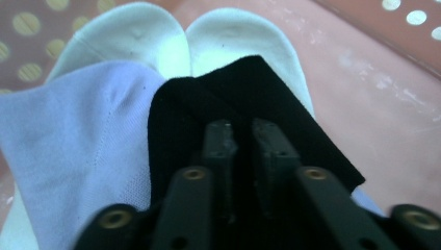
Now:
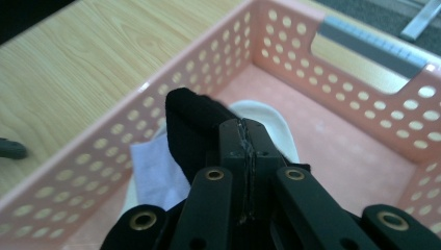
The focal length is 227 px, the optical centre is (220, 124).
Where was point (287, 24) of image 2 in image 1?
out of view
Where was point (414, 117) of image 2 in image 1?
out of view
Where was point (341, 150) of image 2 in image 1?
[380, 97]
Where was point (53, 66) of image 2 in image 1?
out of view
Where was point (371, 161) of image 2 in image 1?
[428, 115]
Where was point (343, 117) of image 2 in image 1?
[386, 42]
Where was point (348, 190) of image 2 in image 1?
[390, 161]
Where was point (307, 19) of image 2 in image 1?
out of view
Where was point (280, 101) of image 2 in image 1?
[282, 17]
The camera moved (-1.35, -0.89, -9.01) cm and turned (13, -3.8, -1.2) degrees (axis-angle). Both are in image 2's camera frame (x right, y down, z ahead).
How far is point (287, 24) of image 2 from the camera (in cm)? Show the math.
Same point in image 1: out of view, so can't triangulate
Depth ≈ 20.4 cm
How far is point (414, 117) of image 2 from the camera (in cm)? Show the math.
Same point in image 1: out of view, so can't triangulate
Depth ≈ 17.9 cm
